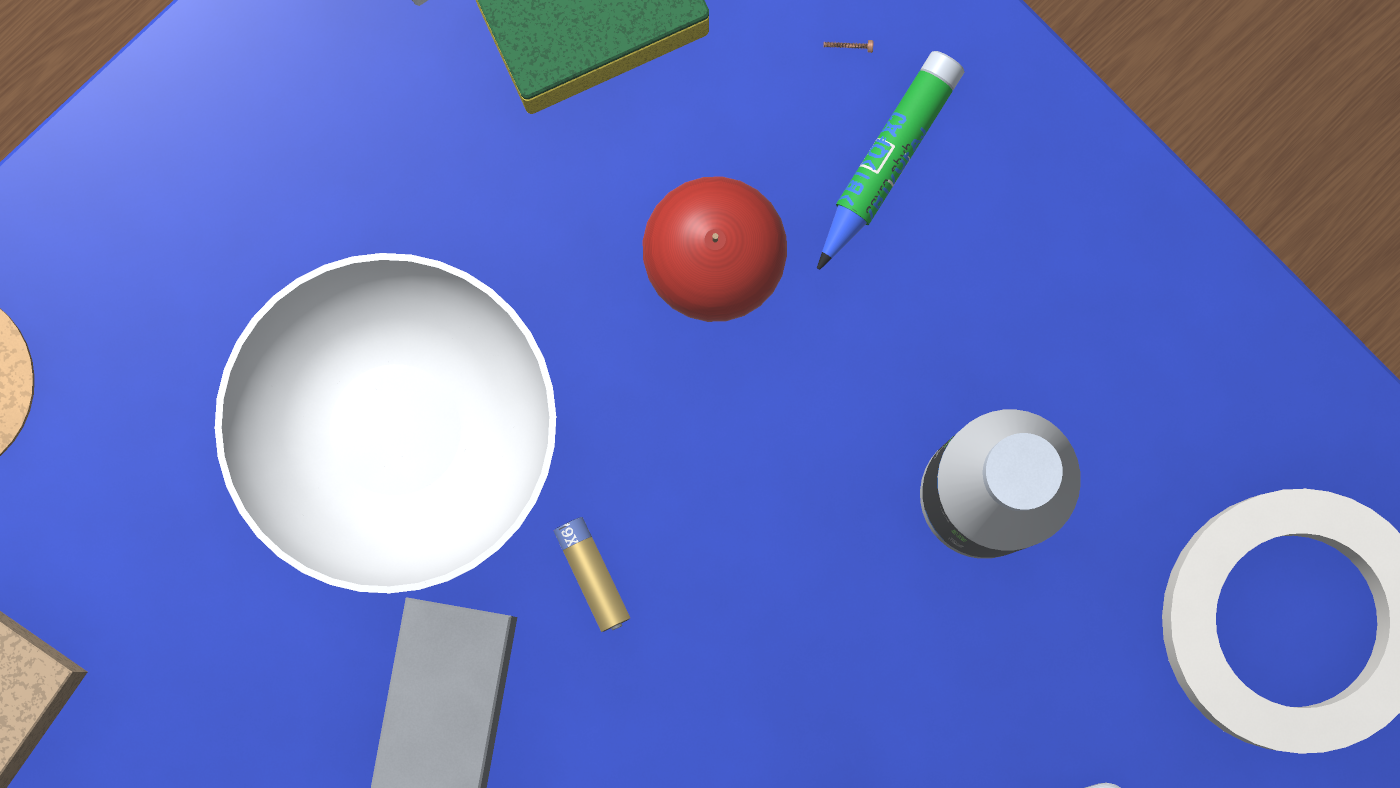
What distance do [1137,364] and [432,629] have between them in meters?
0.335

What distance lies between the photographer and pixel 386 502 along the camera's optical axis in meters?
1.288

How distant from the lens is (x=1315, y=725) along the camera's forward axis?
1.259m

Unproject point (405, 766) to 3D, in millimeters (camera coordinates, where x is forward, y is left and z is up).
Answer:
(1239, 126, -159)

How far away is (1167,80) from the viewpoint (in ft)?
6.835

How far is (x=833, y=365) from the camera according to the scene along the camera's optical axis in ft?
4.258

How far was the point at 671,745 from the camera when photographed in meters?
1.282

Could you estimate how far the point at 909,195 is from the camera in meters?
1.305

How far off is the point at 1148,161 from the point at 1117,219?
0.030 metres

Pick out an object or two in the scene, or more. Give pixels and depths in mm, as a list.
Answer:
- bottle [1000,485]: 1132 mm
- bowl [385,423]: 1291 mm

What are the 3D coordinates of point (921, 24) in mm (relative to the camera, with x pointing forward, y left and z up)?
(1312, -100, 167)

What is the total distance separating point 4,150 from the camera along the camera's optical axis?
2078 millimetres

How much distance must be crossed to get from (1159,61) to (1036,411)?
2.774 ft

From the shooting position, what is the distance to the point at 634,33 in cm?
127.0

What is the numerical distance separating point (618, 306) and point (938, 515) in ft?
0.592
